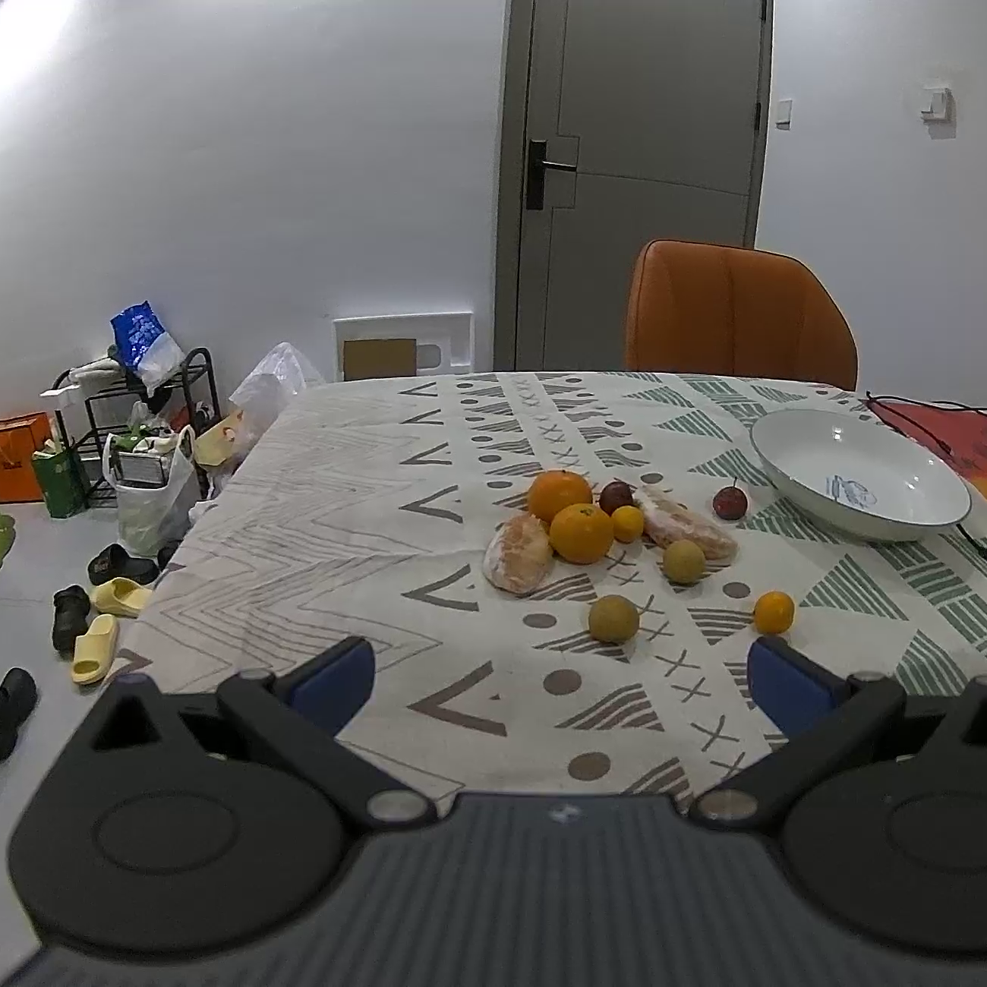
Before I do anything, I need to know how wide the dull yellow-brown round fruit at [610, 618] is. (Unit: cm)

approx. 2.6 centimeters

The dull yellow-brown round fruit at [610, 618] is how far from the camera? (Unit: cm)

approx. 28.7 centimeters

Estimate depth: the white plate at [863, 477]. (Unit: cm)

approx. 47.2 centimeters

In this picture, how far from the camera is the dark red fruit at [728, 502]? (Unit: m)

approx. 0.402 meters

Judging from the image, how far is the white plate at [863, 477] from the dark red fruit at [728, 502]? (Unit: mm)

approx. 175 millimeters

